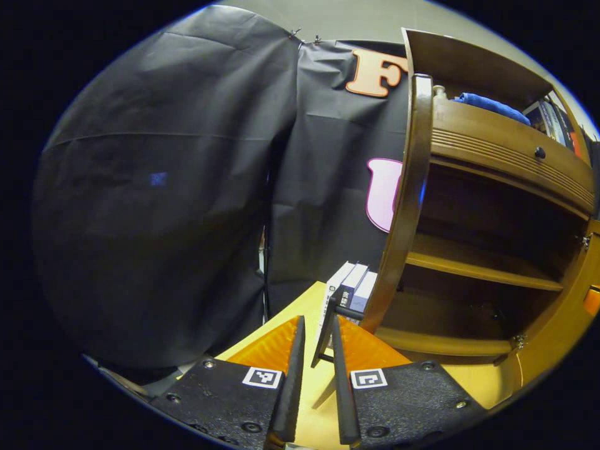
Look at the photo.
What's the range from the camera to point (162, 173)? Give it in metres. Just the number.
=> 0.317
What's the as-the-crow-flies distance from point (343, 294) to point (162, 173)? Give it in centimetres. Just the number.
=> 48.6
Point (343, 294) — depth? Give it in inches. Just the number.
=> 16.5
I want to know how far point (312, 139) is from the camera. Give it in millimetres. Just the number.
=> 630
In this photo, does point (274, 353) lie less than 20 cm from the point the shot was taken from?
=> yes
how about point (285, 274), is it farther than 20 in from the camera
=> yes
